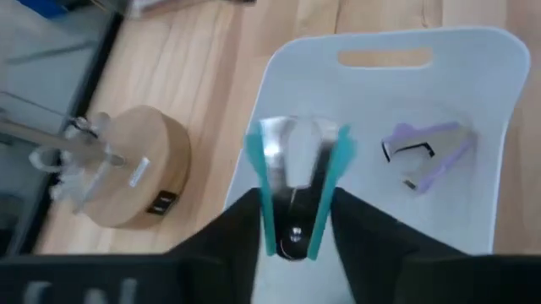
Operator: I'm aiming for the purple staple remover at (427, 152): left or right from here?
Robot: right
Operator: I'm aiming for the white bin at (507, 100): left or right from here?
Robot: right
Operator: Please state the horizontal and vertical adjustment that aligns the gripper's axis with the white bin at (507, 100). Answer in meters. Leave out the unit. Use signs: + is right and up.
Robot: (0.111, 0.034)
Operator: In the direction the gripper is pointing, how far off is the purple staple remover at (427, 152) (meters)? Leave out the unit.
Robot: 0.086
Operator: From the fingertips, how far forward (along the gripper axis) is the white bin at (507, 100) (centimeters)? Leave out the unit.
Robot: 4.5
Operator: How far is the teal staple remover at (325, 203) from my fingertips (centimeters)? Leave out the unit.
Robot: 1.7
